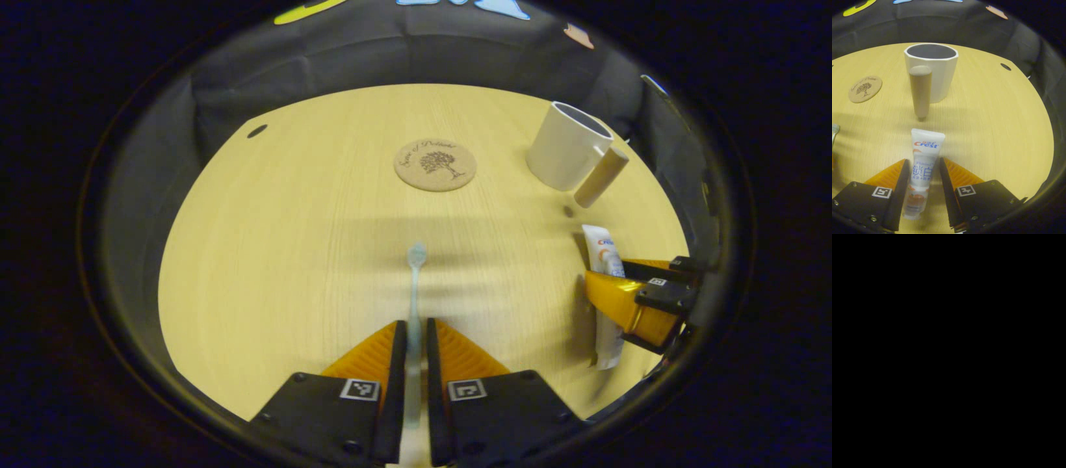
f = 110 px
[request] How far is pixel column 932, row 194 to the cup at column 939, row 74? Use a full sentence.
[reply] Taking depth into account, pixel column 932, row 194 and the cup at column 939, row 74 are 19.8 centimeters apart.
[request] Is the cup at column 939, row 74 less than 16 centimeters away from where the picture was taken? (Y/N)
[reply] Y
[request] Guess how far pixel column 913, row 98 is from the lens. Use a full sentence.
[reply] The camera's distance to pixel column 913, row 98 comes out to 11.6 centimeters.
